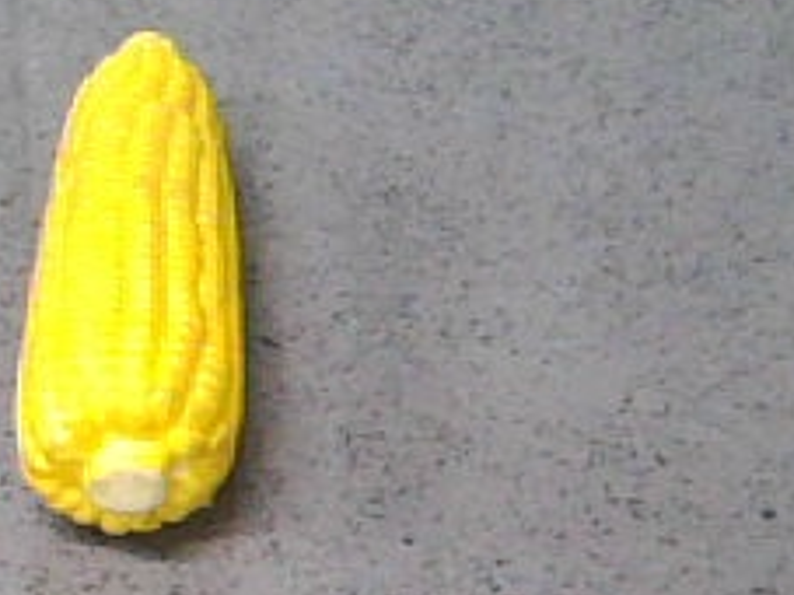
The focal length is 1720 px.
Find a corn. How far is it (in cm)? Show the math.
Position in the image: (134, 348)
Endpoints: (33, 283), (239, 283)
Span in pixels = 239 - 33 = 206 px
Physical span ~ 4.8 cm
Distance from the camera = focal length * physical span / span in pixels = 1720 * 4.8 / 206 = 40.1 cm
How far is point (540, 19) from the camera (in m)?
0.549
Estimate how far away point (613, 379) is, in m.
0.430
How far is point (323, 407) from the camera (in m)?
0.425
